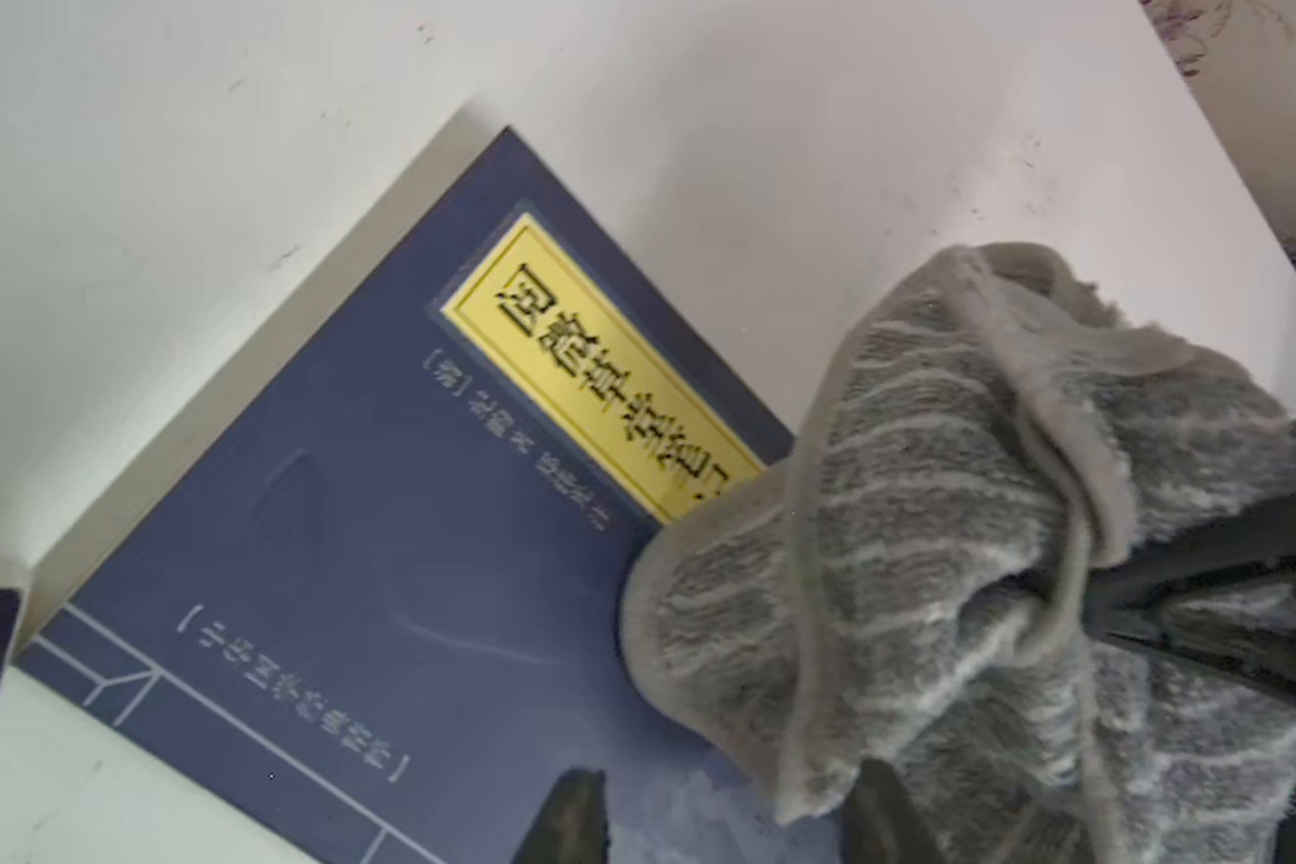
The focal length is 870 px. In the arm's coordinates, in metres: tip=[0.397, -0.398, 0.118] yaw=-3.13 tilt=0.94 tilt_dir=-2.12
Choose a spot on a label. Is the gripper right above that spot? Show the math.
Label: at (579, 364)
Going straight down, the gripper lands at: (434, 709)
Gap right in the picture ≈ 0.029 m
Gap up in the picture ≈ 0.072 m
Picture right, in the arm's axes = (cos(yaw), sin(yaw)) = (cos(-3.13), sin(-3.13)) = (-1.000, -0.012)
Picture up, in the arm's axes = (-sin(yaw), cos(yaw)) = (0.012, -1.000)
Move = gap right × picture right + gap up × picture up = 0.029 × (-1.000, -0.012) + 0.072 × (0.012, -1.000) = (-0.028, -0.072) m
Goal = tip + move = (0.397, -0.398) + (-0.028, -0.072) = (0.369, -0.470) m
Length of the move = √((-0.028)² + (-0.072)²) = 0.077 m
Lined up (within 0.02 m)? 0.077 ≥ 0.02, so no
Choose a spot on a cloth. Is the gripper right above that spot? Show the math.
Cloth: at (959, 596)
Going straight down, the gripper lands at: (434, 709)
Gap right in the picture ≈ 0.061 m
Gap up in the picture ≈ 0.020 m
Picture right, in the arm's axes = (cos(yaw), sin(yaw)) = (cos(-3.13), sin(-3.13)) = (-1.000, -0.012)
Picture up, in the arm's axes = (-sin(yaw), cos(yaw)) = (0.012, -1.000)
Move = gap right × picture right + gap up × picture up = 0.061 × (-1.000, -0.012) + 0.020 × (0.012, -1.000) = (-0.061, -0.021) m
Goal = tip + move = (0.397, -0.398) + (-0.061, -0.021) = (0.336, -0.419) m
Length of the move = √((-0.061)² + (-0.021)²) = 0.065 m
Lined up (within 0.02 m)? 0.065 ≥ 0.02, so no
